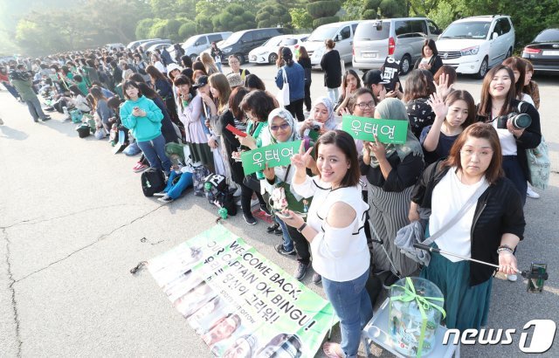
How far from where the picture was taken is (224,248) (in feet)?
12.9

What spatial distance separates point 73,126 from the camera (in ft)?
35.4

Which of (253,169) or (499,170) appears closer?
(499,170)

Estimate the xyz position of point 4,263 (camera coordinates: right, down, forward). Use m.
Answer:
(-3.83, 1.18, 4.29)

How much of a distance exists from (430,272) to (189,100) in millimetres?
4253

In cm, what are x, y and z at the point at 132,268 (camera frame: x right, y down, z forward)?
(-183, 112, 383)

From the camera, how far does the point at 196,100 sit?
192 inches

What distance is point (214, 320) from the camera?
9.79 feet

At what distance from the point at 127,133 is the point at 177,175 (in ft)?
11.4

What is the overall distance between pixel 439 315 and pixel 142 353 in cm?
251

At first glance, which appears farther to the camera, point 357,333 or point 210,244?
point 210,244

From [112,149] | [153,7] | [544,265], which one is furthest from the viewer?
[153,7]

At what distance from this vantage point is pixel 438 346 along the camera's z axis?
2.13 meters

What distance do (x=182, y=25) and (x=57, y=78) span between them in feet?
87.5

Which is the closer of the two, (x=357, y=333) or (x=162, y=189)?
(x=357, y=333)

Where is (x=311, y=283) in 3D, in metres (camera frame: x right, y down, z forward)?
(0.34, 1.11, 3.27)

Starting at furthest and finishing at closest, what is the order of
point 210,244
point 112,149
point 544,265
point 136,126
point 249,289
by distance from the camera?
1. point 112,149
2. point 136,126
3. point 210,244
4. point 249,289
5. point 544,265

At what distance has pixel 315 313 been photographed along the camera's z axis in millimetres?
2875

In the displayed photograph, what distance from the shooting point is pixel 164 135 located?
6141 mm

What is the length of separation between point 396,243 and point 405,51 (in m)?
10.7

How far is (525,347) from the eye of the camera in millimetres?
2391

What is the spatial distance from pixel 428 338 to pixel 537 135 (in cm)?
192

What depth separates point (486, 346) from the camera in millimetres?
2438
